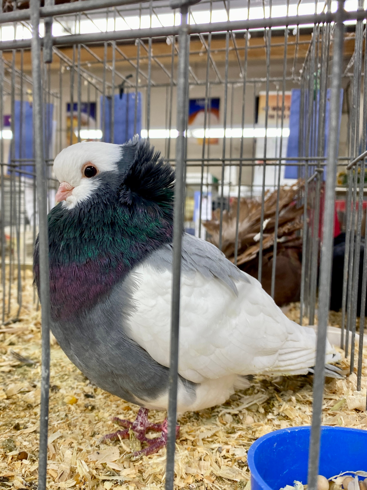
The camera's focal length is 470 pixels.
Question: Judging by the image, how wide do you think the pigeon @ (139, 293) is in millimetres? Number only.
Answer: 159

Question: How far from the camera would you say the pigeon @ (139, 293) is in millimetres? Number only.
Answer: 387

